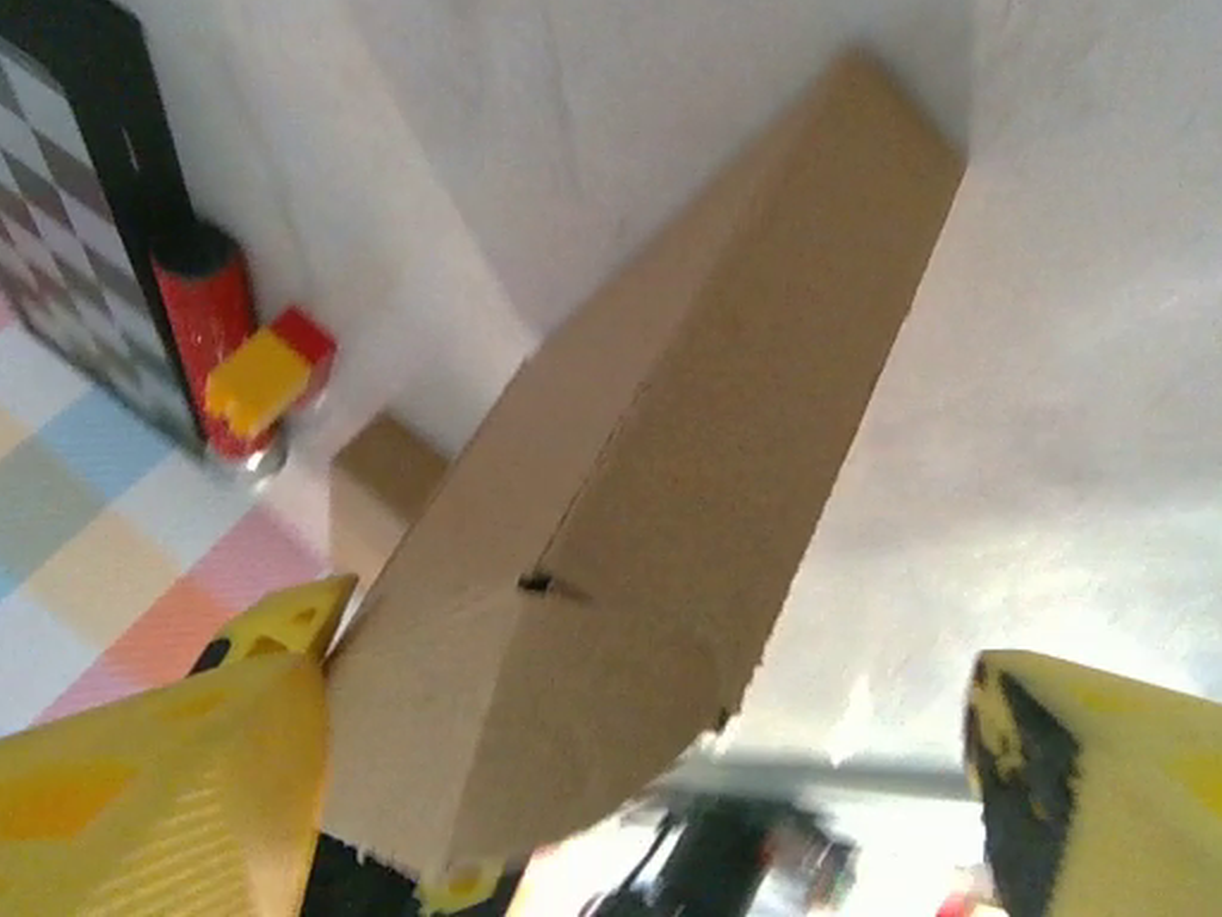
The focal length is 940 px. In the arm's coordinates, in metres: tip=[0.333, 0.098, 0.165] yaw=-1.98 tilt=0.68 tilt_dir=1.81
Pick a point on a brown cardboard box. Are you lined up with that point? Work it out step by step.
Brown cardboard box: at (574, 612)
Spot straight below the gripper: (1081, 1)
Gap right in the picture ≈ -0.022 m
Gap up in the picture ≈ -0.033 m
Picture right, in the arm's axes = (cos(yaw), sin(yaw)) = (cos(-1.98), sin(-1.98)) = (-0.398, -0.917)
Picture up, in the arm's axes = (-sin(yaw), cos(yaw)) = (0.917, -0.398)
Move = gap right × picture right + gap up × picture up = -0.022 × (-0.398, -0.917) + (-0.033) × (0.917, -0.398) = (-0.022, 0.033) m
New position = tip + move = (0.333, 0.098) + (-0.022, 0.033) = (0.311, 0.131) m
Length of the move = √((-0.022)² + 0.033²) = 0.040 m
Lined up (within 0.02 m)? 0.040 ≥ 0.02, so no
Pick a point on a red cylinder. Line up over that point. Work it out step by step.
Red cylinder: at (196, 261)
Spot straight below the gripper: (1081, 1)
Gap right in the picture ≈ -0.346 m
Gap up in the picture ≈ -0.221 m
Picture right, in the arm's axes = (cos(yaw), sin(yaw)) = (cos(-1.98), sin(-1.98)) = (-0.398, -0.917)
Picture up, in the arm's axes = (-sin(yaw), cos(yaw)) = (0.917, -0.398)
Move = gap right × picture right + gap up × picture up = -0.346 × (-0.398, -0.917) + (-0.221) × (0.917, -0.398) = (-0.065, 0.405) m
New position = tip + move = (0.333, 0.098) + (-0.065, 0.405) = (0.268, 0.503) m
Length of the move = √((-0.065)² + 0.405²) = 0.410 m
Already lined up (within 0.02 m)? 0.410 ≥ 0.02, so no
